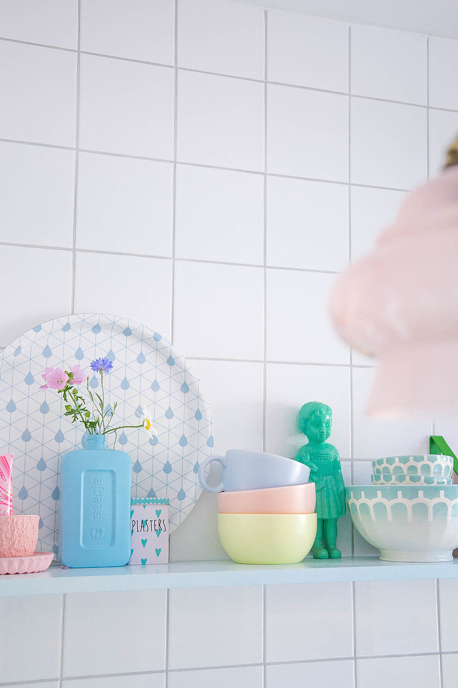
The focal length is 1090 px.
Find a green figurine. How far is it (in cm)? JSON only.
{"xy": [323, 475], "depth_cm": 170.3}
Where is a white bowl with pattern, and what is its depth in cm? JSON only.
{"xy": [415, 465], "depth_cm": 167.1}
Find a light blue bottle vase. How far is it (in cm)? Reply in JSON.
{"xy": [95, 506], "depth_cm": 154.8}
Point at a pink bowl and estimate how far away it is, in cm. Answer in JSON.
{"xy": [269, 500], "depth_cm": 157.7}
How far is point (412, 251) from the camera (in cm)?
86.8
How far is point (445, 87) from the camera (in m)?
1.955
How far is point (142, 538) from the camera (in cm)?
161.2
